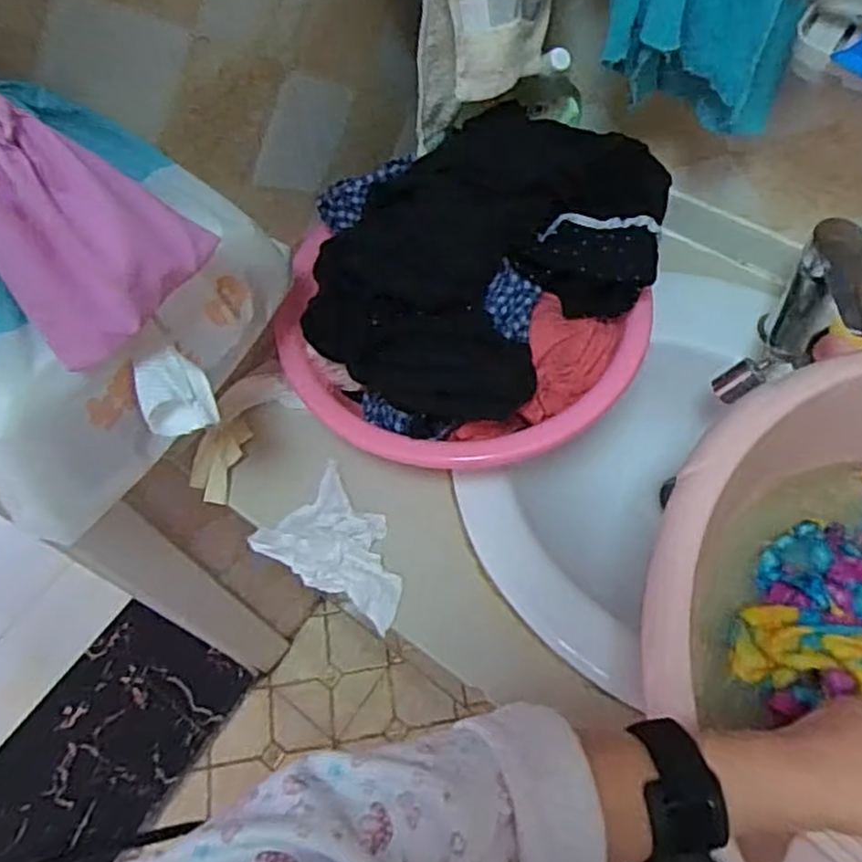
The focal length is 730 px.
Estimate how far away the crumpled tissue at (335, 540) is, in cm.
64.7
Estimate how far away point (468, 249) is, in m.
0.561
